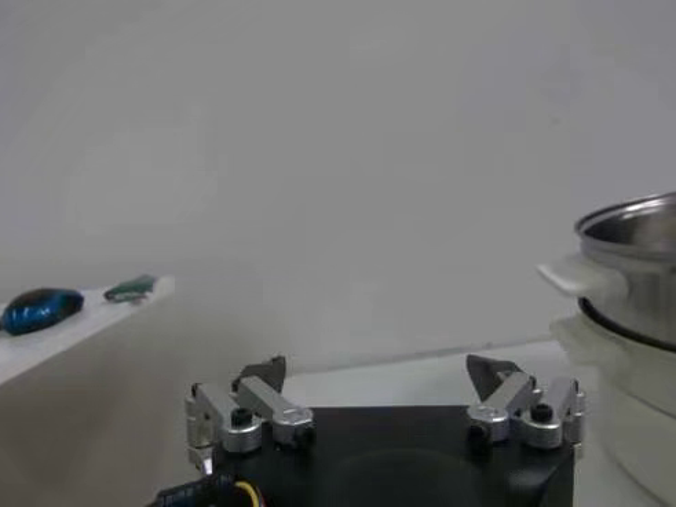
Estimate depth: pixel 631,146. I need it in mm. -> 619 millimeters
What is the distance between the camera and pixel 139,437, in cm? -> 84.4 centimeters
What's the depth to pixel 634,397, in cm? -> 35.0 centimeters
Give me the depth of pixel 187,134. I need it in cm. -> 68.5 centimeters
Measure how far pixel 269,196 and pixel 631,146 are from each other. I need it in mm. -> 527 millimeters
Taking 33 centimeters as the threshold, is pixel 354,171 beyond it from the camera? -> yes
